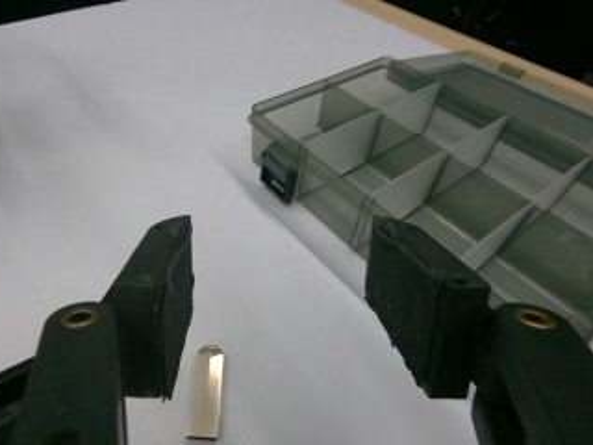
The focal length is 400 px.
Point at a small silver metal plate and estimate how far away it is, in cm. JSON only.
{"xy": [210, 360], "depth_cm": 17.6}
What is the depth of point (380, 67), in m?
0.298
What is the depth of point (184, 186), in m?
0.258
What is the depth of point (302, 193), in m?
0.239
